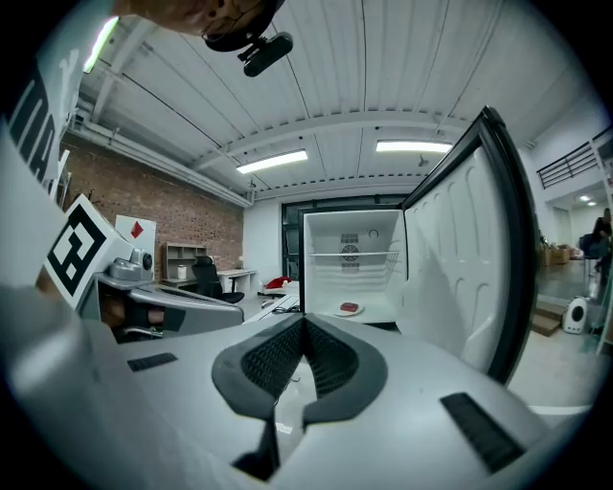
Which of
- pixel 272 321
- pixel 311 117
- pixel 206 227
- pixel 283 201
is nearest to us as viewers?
pixel 272 321

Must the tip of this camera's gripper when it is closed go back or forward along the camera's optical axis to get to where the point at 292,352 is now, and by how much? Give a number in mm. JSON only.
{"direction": "back", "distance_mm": 20}

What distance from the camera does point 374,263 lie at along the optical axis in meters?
0.679

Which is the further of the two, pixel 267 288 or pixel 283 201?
pixel 283 201

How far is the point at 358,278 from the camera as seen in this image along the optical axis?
0.693 metres

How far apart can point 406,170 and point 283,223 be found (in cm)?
352.4

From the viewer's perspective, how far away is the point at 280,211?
13.498 feet

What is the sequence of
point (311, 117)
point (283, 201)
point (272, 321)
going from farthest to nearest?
point (283, 201), point (311, 117), point (272, 321)

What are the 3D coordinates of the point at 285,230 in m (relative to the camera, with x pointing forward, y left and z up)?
(4.159, 0.561, 0.419)

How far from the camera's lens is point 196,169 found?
2.301 meters

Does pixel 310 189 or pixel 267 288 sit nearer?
pixel 267 288

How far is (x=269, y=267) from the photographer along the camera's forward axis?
3.904 meters

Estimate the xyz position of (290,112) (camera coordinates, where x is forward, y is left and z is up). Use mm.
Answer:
(1533, 194, 1764)

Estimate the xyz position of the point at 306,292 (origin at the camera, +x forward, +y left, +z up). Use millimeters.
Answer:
(539, -7, -183)

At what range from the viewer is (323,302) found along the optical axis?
0.690 m

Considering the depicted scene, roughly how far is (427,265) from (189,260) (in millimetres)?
3265

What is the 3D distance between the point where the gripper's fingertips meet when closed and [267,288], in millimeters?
2902

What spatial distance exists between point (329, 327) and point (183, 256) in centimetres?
310.1

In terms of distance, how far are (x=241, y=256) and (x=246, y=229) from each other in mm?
843

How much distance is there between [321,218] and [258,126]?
2159mm

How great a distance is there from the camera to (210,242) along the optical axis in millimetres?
2999

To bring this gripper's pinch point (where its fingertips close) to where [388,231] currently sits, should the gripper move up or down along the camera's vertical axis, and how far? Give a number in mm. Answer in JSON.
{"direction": "up", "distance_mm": 114}

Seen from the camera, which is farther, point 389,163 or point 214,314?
point 389,163

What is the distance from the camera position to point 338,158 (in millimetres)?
2600

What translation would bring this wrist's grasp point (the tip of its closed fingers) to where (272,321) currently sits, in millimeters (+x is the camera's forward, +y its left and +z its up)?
(-14, 16, 0)

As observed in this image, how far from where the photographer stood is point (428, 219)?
299 millimetres

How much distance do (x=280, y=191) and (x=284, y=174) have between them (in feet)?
2.526
